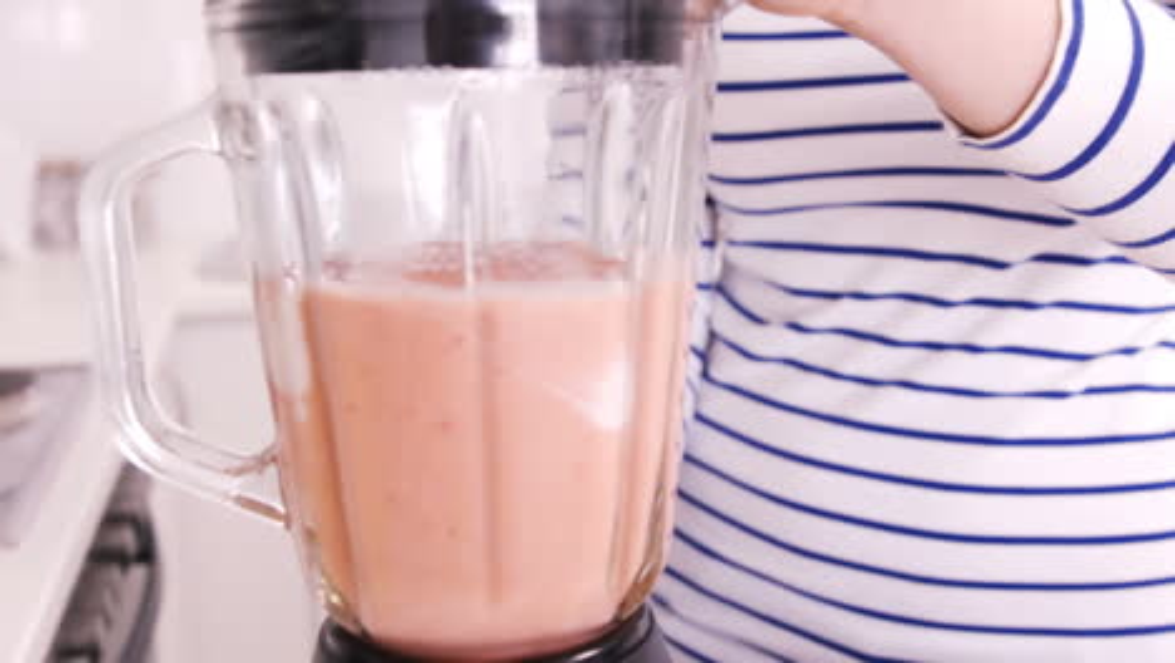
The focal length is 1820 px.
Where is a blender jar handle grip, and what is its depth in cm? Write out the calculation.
Position in the image: (126, 337)
Edges: (121, 146), (187, 488)
Size in the image = √((187 − 121)² + (488 − 146)²) = 348 px
Actual size ≈ 11.5 cm
Depth = focal length × actual size ÷ size in the image = 1820 × 11.5 ÷ 348 = 60.1 cm
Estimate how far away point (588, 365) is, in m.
0.555
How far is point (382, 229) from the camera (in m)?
0.570
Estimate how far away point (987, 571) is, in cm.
76.4
